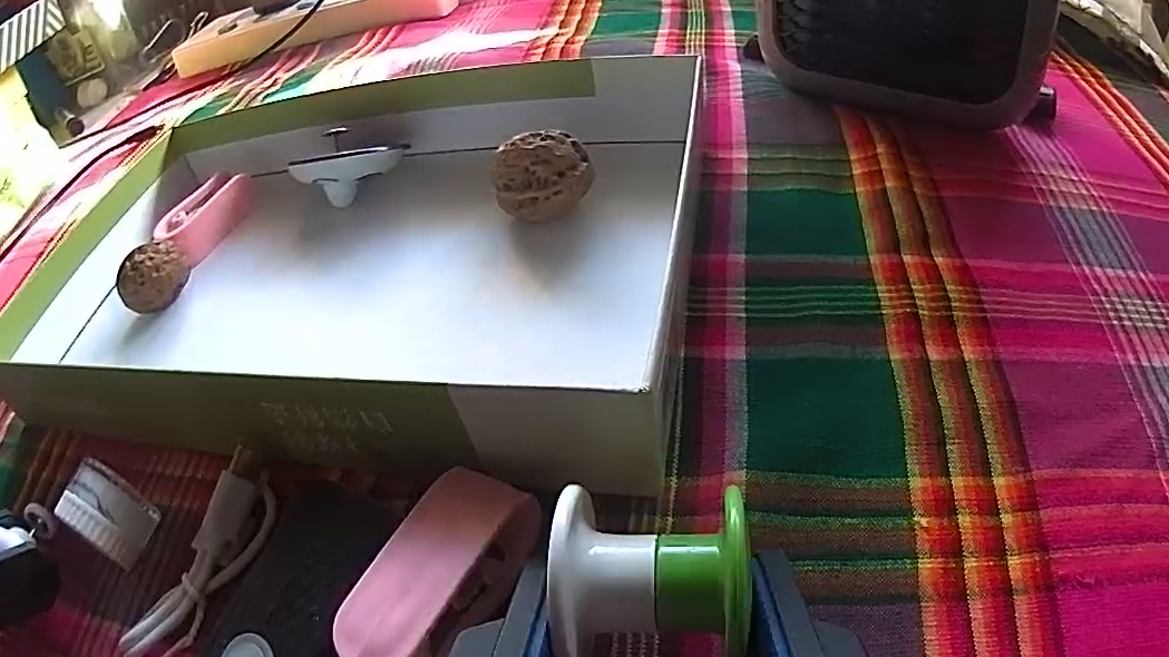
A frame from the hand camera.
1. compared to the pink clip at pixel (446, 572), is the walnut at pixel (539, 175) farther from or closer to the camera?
farther
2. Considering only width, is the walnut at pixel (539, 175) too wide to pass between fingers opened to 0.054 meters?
No
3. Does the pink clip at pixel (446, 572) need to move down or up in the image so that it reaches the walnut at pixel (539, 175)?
up
